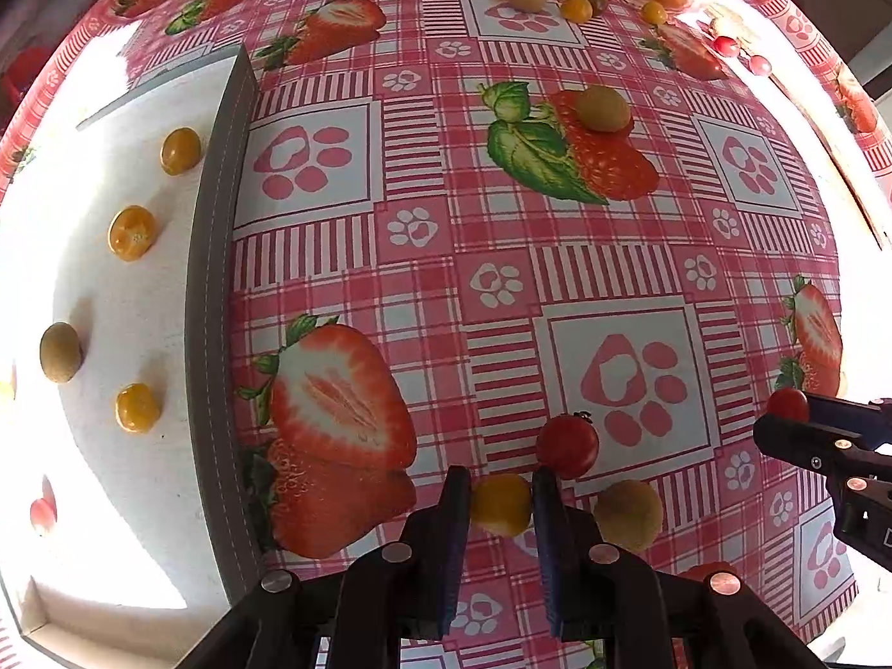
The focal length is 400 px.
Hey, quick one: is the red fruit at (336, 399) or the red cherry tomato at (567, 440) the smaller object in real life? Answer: red cherry tomato
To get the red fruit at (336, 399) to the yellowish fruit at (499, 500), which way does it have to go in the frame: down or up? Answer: down
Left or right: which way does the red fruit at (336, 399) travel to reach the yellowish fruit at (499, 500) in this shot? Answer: right
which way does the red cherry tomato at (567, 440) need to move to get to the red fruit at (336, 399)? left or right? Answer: left
